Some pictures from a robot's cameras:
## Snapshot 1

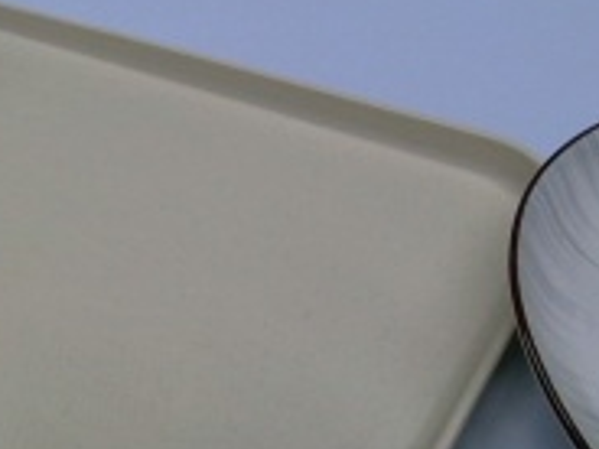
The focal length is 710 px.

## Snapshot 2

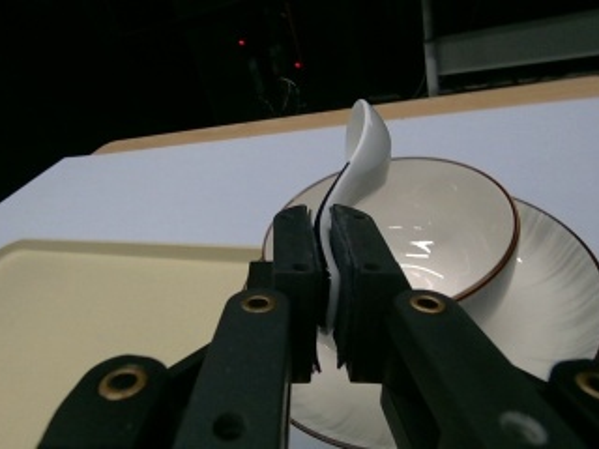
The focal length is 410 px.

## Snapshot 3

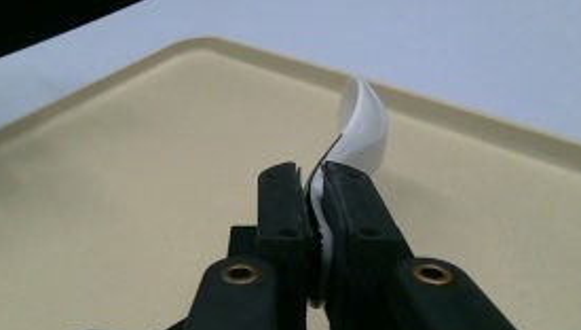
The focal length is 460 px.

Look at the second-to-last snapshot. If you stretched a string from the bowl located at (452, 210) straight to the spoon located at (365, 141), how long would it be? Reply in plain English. The segment joining the bowl located at (452, 210) and the spoon located at (365, 141) has a length of 0.087 m.
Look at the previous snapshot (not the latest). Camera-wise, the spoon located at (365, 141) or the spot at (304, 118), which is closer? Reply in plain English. Depth-wise, of the spoon located at (365, 141) and the spot at (304, 118), the nearer is the spoon located at (365, 141).
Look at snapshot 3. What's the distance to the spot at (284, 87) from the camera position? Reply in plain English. The spot at (284, 87) lies at roughly 0.325 m from the camera.
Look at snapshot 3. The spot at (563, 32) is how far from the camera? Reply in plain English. Along the camera's viewing axis, the spot at (563, 32) is 0.334 m out.
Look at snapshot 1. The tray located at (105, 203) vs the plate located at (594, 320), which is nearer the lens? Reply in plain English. Between the tray located at (105, 203) and the plate located at (594, 320), the lens is nearest to the plate.
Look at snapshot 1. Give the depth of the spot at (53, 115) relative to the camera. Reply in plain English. The spot at (53, 115) sits 0.280 m from the camera.
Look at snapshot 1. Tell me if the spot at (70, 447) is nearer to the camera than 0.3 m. Yes.
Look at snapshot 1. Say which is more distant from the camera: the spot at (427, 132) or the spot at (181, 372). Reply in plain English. When the spot at (427, 132) and the spot at (181, 372) are compared by camera distance, the farther is the spot at (427, 132).
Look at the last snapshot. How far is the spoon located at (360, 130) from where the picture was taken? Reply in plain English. The depth of the spoon located at (360, 130) is 0.155 m.
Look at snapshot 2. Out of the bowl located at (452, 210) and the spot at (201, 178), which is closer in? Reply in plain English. Of the bowl located at (452, 210) and the spot at (201, 178), nearest the camera position is the bowl located at (452, 210).
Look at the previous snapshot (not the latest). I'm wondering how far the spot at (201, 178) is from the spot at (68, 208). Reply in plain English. The spot at (201, 178) lies at a distance from the spot at (68, 208) of about 0.191 m.
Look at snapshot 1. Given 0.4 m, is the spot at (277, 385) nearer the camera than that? Yes.
